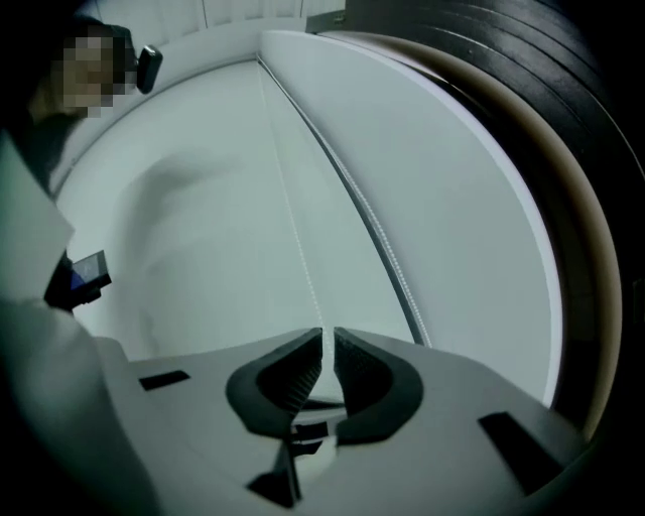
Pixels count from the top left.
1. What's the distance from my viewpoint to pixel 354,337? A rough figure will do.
8cm
